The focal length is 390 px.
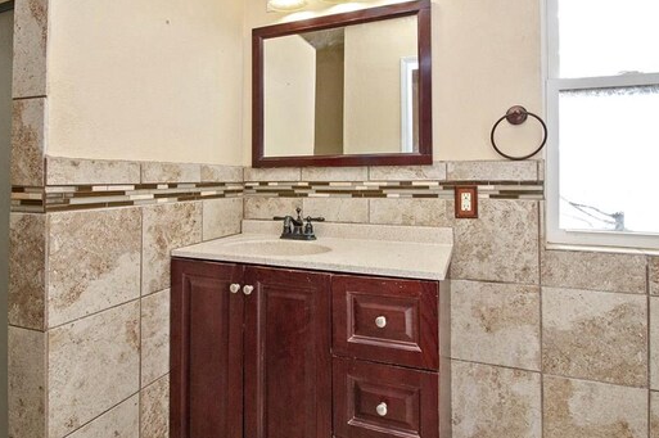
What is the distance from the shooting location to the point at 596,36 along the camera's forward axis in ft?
4.95

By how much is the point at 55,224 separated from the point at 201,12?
42.0 inches

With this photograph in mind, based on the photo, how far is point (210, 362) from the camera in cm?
142

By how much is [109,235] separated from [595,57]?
6.07 ft

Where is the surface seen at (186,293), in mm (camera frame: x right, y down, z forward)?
(-534, 277, 1456)

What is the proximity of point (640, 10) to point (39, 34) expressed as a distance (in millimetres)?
1997

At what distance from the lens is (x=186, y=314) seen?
1458 millimetres

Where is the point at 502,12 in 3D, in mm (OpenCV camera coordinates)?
(663, -794, 1504)

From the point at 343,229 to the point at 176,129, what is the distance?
2.66ft

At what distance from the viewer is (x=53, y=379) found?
41.6 inches

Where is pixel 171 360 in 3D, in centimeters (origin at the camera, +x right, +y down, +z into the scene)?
(-60, 53, 148)

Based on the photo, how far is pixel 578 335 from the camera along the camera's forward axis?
1.43 m

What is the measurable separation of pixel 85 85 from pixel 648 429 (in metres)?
2.11

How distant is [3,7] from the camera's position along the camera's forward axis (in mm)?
1252

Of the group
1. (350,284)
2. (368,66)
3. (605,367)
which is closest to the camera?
(350,284)

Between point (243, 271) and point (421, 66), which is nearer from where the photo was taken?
point (243, 271)

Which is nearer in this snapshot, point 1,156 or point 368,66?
point 1,156

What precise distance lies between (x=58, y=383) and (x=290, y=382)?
660mm

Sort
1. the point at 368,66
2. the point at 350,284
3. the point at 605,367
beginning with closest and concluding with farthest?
the point at 350,284 → the point at 605,367 → the point at 368,66

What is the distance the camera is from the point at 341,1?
1.73m

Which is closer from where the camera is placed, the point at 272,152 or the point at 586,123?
the point at 586,123

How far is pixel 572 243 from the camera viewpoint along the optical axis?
1.53m

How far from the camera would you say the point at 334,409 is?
1.21m
